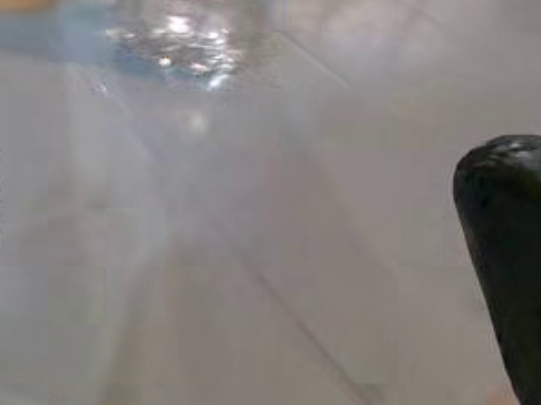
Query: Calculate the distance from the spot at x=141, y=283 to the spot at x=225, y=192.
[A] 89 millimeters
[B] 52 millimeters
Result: B
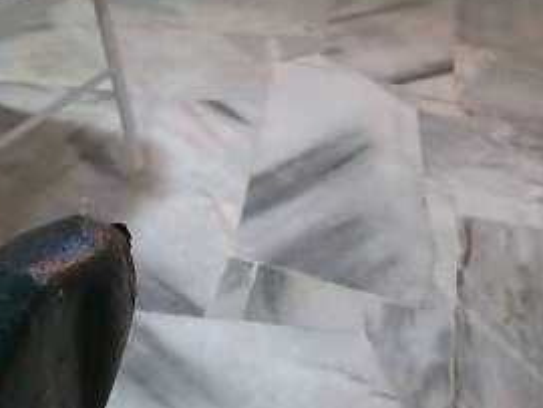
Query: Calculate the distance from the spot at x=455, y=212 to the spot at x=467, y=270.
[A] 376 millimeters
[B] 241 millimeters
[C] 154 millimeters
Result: C
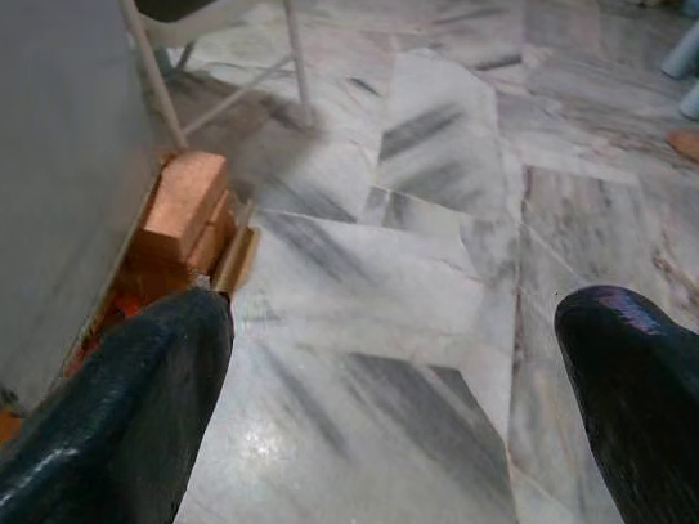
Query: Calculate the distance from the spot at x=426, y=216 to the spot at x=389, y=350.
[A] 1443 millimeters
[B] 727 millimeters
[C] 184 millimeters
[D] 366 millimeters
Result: D
